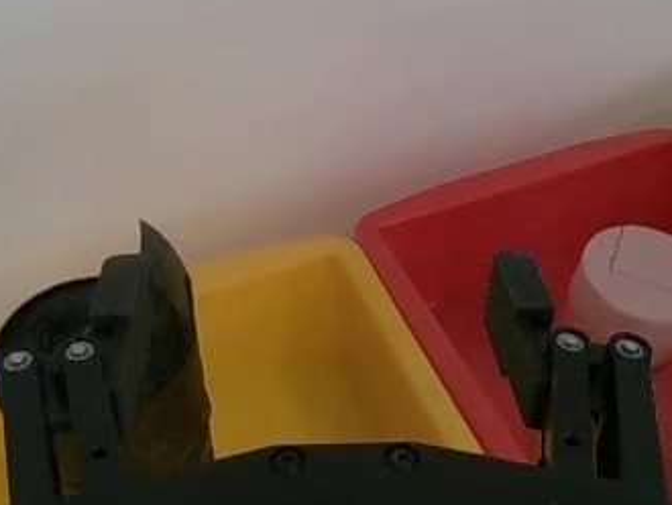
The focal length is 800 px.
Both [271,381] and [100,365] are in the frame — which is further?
[271,381]

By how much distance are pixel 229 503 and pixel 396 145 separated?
0.957 feet

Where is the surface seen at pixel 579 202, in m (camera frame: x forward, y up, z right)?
(0.409, 0.026, 0.123)

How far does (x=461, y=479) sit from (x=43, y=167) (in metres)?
0.244

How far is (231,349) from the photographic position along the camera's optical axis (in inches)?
14.17

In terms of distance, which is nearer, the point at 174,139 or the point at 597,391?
the point at 597,391

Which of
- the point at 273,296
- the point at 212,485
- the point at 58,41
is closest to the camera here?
the point at 212,485

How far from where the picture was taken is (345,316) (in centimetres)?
36.1

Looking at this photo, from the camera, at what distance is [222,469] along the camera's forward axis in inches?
4.73

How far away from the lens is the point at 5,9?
26.2cm

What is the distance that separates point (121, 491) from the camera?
117mm

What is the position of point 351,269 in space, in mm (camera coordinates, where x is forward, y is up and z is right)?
(348, -7, 6)

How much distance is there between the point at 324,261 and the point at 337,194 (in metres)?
0.054

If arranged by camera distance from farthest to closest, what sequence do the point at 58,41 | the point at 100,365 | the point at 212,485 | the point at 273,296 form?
the point at 273,296 > the point at 58,41 > the point at 100,365 > the point at 212,485

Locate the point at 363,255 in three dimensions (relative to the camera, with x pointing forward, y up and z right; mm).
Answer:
(353, -1, 12)

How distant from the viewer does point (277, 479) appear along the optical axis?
118 millimetres

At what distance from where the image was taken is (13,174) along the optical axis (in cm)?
30.8

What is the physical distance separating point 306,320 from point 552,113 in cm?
17.7

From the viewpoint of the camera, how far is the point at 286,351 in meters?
0.373

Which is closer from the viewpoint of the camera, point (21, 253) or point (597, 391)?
point (597, 391)

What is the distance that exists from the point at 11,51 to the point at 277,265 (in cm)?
13.7

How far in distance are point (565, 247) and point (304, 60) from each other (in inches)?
7.11

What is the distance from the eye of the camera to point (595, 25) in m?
0.398
